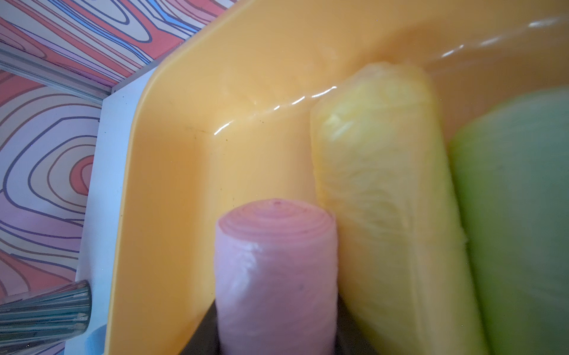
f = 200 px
If the arm slides the green roll @ (510, 149) to the left in the image, does that move it toward or away from the yellow plastic trash-bag roll @ (382, 173)? Answer: toward
Which direction in the picture, left or right, would the green roll @ (510, 149) travel if it were pushed directly away from the gripper? Answer: right
